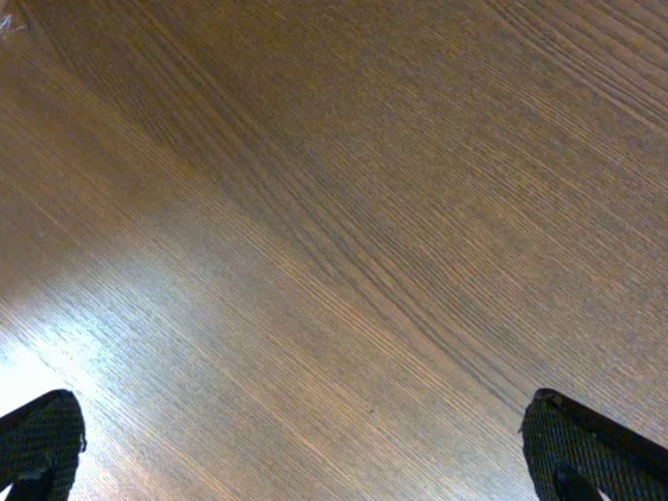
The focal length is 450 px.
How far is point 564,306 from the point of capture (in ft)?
0.845

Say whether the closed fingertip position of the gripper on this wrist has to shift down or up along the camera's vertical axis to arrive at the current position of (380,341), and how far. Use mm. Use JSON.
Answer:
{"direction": "down", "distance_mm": 22}

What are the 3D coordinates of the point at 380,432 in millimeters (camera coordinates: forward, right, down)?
(288, 29, 115)

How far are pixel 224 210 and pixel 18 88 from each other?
181 mm

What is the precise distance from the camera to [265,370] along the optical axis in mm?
299

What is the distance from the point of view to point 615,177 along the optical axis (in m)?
0.244

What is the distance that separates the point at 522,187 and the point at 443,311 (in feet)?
0.271

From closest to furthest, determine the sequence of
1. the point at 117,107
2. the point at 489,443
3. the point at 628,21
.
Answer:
the point at 628,21
the point at 489,443
the point at 117,107

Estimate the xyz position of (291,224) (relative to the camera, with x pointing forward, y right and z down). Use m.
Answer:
(0.282, -0.027, -0.016)

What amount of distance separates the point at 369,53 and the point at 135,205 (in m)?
0.181

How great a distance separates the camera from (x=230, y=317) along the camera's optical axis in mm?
299

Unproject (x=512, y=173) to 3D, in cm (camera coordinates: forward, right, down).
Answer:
(25.4, 9.8, -4.3)

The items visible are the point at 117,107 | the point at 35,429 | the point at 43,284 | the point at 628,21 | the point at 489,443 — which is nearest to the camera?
the point at 35,429

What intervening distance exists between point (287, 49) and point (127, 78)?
112 mm

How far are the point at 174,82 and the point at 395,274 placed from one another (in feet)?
0.612

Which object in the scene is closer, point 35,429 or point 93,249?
point 35,429

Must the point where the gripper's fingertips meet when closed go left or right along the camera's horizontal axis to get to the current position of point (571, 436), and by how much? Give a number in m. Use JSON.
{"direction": "right", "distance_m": 0.048}

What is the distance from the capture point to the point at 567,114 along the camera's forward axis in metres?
0.245

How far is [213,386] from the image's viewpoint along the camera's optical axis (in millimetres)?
308

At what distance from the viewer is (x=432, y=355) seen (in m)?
0.275

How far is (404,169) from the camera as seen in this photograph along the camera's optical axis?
0.265 m

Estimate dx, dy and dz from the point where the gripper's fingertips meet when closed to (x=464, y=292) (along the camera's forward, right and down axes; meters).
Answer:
(0.172, 0.081, -0.009)

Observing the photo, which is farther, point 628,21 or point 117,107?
point 117,107

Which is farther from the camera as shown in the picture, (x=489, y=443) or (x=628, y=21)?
(x=489, y=443)

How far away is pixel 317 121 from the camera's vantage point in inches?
10.67

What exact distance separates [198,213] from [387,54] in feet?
0.499

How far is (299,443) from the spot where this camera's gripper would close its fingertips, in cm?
22.7
